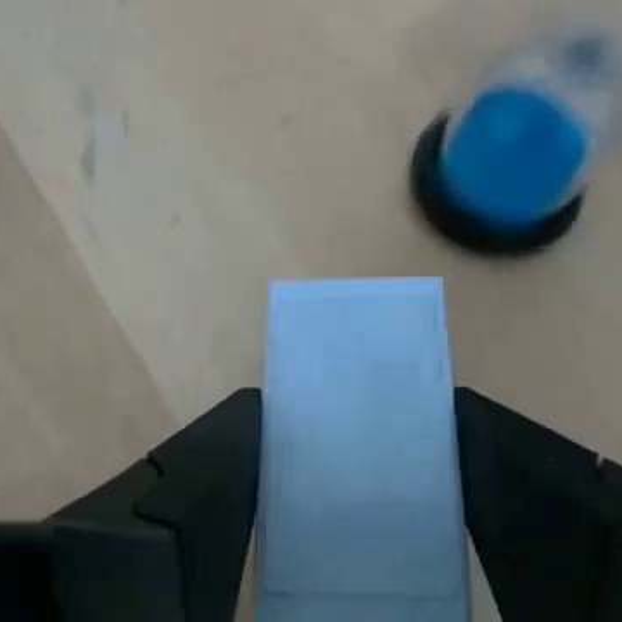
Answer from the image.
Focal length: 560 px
To back the gripper away from the blue-sand hourglass along the image's horizontal axis, should it move left or right? Answer: left
To get to the blue-sand hourglass, must the small white block seen at x=358, y=431 move right or left in the picture? Answer: right
